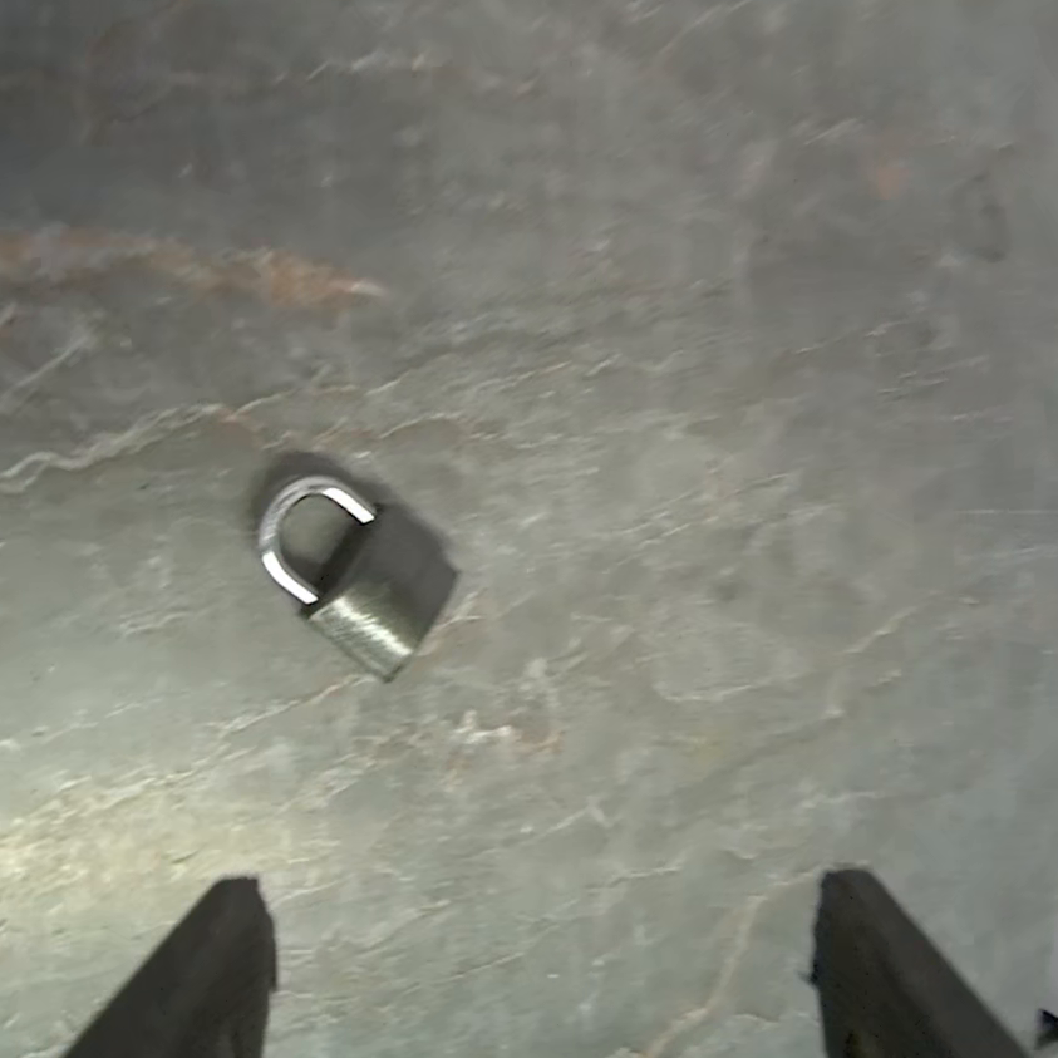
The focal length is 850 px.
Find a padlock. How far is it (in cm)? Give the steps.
Location: (382, 591)
Opposite edges: (271, 499), (431, 627)
Size in the image = √((431 − 271)² + (627 − 499)²) = 205 px
True size ≈ 4.9 cm
Depth = focal length × true size / size in the image = 850 × 4.9 / 205 = 20.3 cm
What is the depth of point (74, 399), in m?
0.17
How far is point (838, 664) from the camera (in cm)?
34.1
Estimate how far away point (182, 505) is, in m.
0.19
